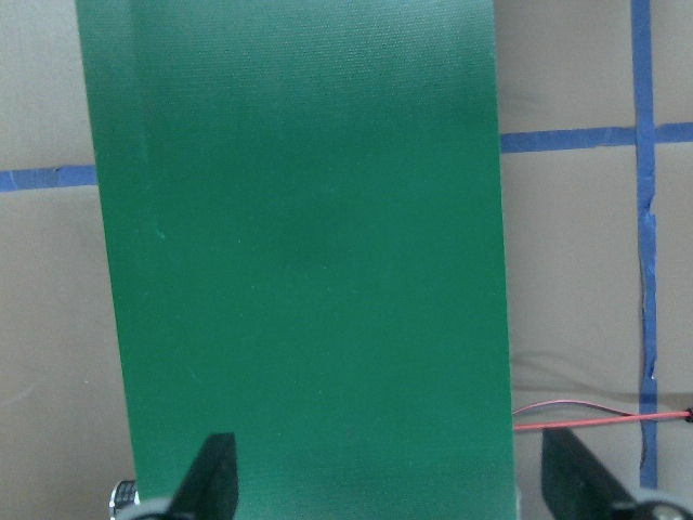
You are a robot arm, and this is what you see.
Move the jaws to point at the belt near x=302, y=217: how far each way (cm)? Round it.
3cm to the left; 7cm up
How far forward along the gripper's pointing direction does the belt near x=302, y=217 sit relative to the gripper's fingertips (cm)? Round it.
~3cm
